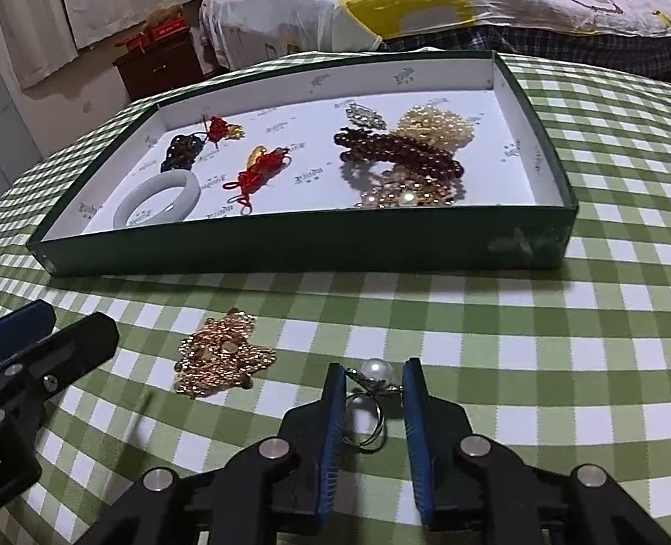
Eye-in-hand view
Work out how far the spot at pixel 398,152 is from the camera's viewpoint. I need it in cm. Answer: It's about 18.6 cm away.
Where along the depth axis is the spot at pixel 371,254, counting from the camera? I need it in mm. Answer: 155 mm, roughly.
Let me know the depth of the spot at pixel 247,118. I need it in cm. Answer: That's 31.1 cm.
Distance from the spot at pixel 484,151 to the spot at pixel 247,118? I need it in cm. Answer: 20.5 cm or so.
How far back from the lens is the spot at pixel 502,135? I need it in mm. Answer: Around 217 mm.
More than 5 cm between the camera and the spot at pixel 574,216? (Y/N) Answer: Y
